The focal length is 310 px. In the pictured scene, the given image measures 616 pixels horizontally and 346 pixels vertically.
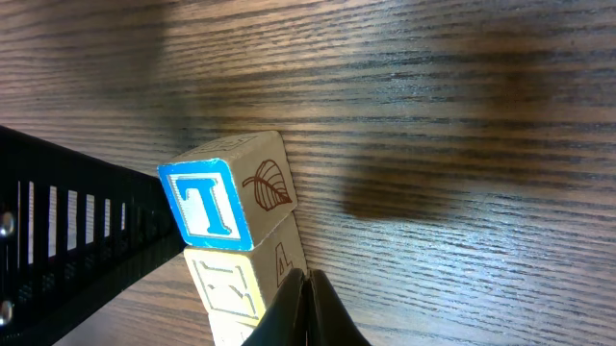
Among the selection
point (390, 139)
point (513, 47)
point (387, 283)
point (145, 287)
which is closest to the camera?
point (513, 47)

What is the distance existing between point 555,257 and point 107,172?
130 mm

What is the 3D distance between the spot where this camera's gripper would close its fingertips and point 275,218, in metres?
0.024

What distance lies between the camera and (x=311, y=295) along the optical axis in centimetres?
7.5

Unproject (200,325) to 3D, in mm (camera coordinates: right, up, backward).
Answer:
(-62, -91, -185)

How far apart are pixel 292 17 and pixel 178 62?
0.051m

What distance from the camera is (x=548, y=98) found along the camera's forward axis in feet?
0.246

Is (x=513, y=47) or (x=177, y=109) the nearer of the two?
(x=513, y=47)

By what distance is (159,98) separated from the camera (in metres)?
0.131

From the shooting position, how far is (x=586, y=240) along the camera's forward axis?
8.3 centimetres

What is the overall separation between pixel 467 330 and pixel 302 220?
0.070 meters

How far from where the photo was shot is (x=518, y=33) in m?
0.073

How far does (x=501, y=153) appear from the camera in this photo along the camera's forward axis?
0.084m

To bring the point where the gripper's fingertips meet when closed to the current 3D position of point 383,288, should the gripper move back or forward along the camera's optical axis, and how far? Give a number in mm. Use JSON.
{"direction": "forward", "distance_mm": 22}

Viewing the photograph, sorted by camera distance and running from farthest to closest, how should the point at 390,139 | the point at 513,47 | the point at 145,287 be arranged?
1. the point at 145,287
2. the point at 390,139
3. the point at 513,47

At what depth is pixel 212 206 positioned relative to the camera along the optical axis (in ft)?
0.308

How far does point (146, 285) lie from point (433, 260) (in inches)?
6.86

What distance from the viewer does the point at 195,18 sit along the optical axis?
0.109m

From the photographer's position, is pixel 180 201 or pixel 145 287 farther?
pixel 145 287

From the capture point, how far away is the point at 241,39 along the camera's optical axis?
0.104m

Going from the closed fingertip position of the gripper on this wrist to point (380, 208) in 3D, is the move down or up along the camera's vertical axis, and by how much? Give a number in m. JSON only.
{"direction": "up", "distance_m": 0.023}

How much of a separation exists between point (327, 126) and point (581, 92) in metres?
0.065

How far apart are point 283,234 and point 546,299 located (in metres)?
0.084

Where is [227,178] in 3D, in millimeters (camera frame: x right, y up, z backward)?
(-22, -2, -88)

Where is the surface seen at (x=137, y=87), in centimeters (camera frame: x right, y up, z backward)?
(-7.3, 3.6, -13.4)

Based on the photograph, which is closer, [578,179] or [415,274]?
[578,179]

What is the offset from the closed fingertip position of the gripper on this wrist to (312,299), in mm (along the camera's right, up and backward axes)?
(2, 5, 21)
